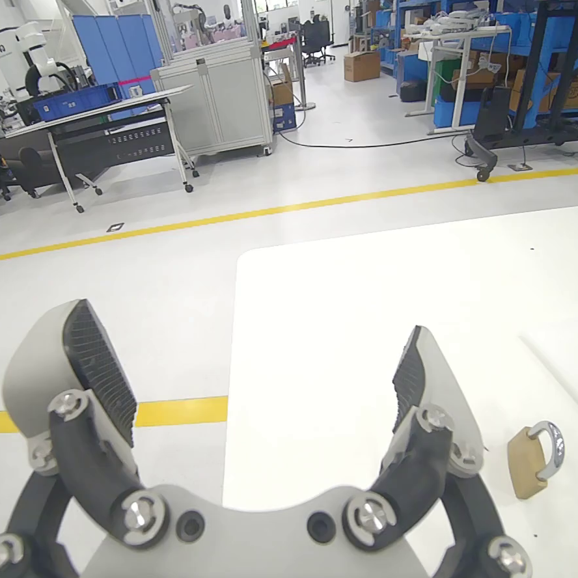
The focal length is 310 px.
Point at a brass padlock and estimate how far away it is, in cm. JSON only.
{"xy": [530, 472], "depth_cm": 21.3}
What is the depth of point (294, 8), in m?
5.814
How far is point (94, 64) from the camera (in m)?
4.782
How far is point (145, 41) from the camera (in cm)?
443.8
